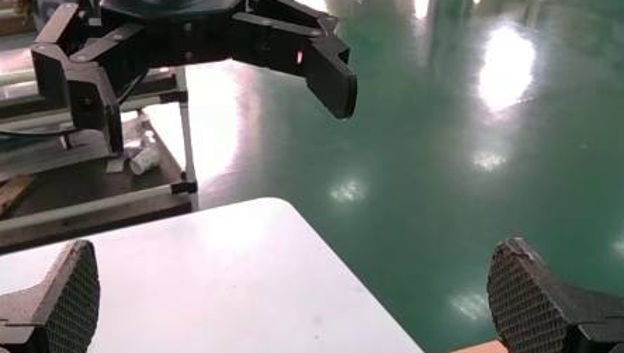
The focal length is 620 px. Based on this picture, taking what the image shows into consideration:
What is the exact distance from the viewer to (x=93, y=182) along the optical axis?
180.6cm

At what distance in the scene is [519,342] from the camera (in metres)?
0.136

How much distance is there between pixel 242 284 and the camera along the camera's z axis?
0.986 metres

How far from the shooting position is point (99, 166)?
188.5cm

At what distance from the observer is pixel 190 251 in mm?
1059

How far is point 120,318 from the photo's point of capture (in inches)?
35.65

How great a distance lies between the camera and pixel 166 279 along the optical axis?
990 millimetres
